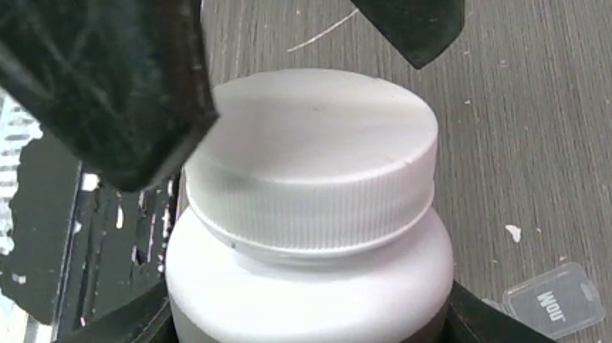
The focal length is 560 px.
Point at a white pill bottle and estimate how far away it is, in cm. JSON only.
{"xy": [308, 257], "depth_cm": 8.2}
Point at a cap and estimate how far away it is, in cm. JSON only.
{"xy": [315, 162], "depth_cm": 8.0}
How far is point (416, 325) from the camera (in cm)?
8.9
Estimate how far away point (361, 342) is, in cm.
8.5
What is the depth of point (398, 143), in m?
0.083
